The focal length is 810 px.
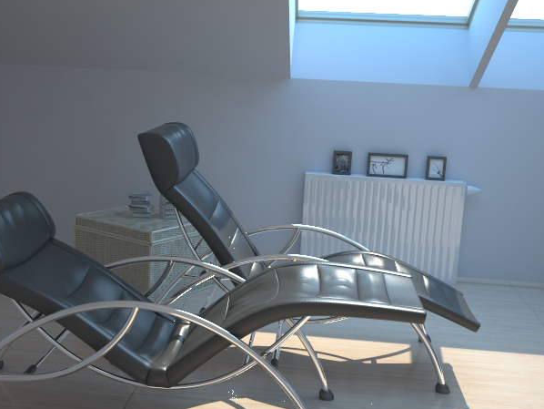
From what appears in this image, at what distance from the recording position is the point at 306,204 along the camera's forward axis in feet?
20.4

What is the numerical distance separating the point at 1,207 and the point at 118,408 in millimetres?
1089

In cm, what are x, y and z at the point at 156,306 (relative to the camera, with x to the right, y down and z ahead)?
(-46, 41, 321)

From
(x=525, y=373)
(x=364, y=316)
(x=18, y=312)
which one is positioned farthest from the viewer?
(x=18, y=312)

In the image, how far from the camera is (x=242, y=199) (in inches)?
251

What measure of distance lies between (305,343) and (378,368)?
682mm

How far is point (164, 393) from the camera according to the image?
397 cm

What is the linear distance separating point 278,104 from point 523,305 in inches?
91.2

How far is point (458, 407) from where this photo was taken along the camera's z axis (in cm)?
404

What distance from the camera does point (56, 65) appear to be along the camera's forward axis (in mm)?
6241

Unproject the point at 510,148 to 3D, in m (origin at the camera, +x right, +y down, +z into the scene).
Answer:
(1.79, -0.42, 6.17)

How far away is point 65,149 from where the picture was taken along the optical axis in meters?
6.39

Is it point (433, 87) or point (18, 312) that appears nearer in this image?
point (18, 312)

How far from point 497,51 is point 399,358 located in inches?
107

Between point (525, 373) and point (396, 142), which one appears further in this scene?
point (396, 142)

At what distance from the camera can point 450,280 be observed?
6.25 meters

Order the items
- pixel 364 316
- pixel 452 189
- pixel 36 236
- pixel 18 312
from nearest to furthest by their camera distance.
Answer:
1. pixel 364 316
2. pixel 36 236
3. pixel 18 312
4. pixel 452 189

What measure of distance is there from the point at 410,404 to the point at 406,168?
252 centimetres

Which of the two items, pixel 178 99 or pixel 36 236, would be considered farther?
pixel 178 99

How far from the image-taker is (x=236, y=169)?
6324mm

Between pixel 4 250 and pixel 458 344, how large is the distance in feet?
9.31

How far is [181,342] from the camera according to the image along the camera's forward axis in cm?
375

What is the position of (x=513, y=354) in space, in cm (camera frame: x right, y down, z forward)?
(142, 88, 483)
